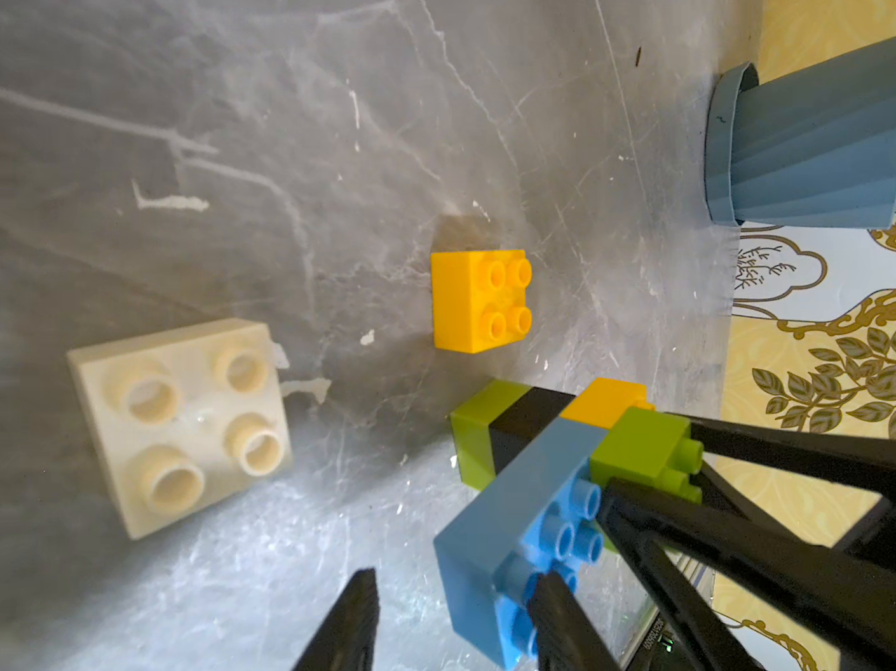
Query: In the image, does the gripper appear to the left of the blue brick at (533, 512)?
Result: yep
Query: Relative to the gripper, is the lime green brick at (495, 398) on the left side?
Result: nope
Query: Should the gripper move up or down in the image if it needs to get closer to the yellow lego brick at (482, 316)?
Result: up
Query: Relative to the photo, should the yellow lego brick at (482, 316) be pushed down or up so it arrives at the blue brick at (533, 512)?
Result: down
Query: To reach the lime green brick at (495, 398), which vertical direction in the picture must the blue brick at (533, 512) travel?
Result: up
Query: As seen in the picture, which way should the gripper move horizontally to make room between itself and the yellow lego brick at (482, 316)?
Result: left
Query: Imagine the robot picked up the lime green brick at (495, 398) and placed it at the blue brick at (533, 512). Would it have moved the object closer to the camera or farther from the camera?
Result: closer
